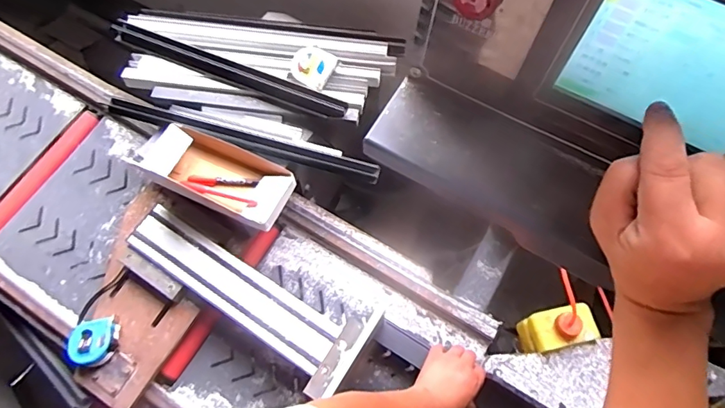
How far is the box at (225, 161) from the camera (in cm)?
75.1
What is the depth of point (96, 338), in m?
0.715
